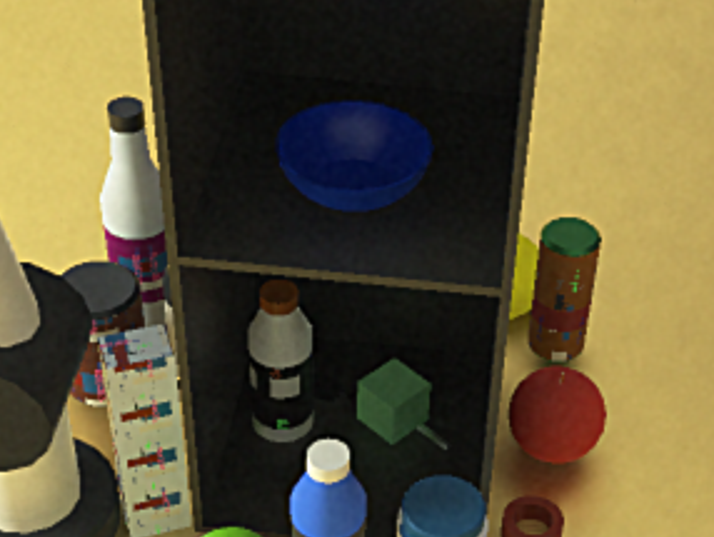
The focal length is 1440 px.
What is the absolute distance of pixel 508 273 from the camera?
94.4 centimetres

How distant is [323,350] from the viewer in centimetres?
131.1

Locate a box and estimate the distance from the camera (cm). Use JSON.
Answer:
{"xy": [146, 430], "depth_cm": 108.0}

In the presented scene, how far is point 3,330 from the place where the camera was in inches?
39.15

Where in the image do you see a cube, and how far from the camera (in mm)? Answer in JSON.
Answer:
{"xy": [393, 400], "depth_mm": 1203}

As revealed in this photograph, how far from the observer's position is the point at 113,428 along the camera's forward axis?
1.082 meters

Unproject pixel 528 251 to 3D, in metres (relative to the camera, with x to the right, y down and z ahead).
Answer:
(0.168, -0.017, 1.409)

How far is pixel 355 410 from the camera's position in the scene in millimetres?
1254

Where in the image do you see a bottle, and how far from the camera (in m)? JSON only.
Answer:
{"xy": [328, 533], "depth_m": 1.030}

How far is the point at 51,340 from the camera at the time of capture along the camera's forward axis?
1.030 meters

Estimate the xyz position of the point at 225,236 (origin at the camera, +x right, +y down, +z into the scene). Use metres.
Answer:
(-0.089, -0.022, 0.992)

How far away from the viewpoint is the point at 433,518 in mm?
1033

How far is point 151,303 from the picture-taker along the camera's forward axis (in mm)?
1309
